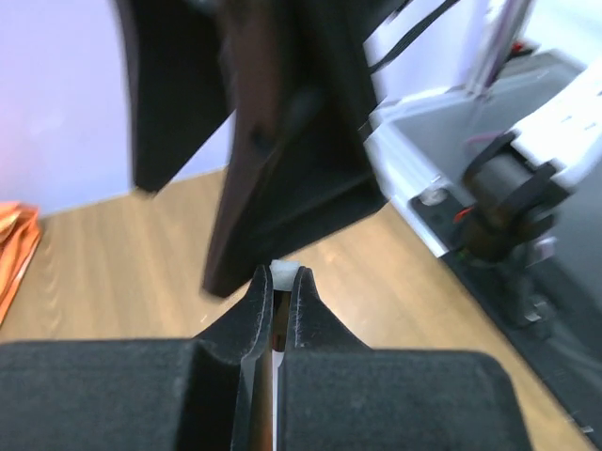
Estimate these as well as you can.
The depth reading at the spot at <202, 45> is 6 inches.
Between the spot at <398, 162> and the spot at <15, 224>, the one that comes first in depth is the spot at <15, 224>.
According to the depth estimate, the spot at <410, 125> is 24 inches from the camera.
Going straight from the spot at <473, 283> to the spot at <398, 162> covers 8 inches.
